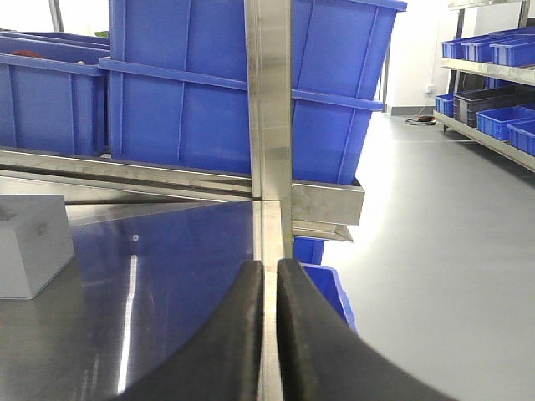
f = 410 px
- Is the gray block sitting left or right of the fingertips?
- left
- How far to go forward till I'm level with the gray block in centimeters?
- approximately 28.6 cm
